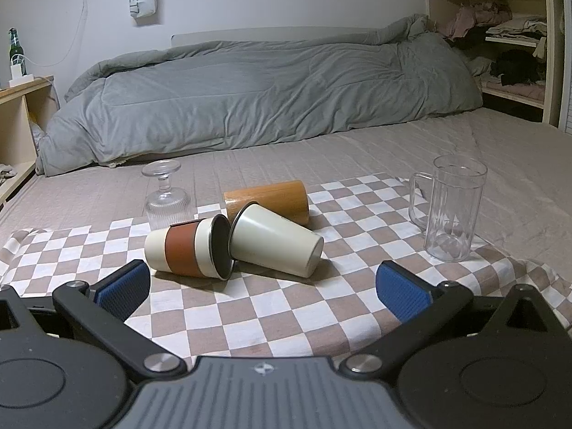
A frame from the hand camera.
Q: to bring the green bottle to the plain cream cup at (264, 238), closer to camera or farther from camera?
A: closer
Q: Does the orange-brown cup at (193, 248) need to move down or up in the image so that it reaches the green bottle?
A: up
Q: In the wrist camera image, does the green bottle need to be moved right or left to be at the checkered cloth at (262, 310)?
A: right
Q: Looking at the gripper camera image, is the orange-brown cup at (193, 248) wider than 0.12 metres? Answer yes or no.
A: no
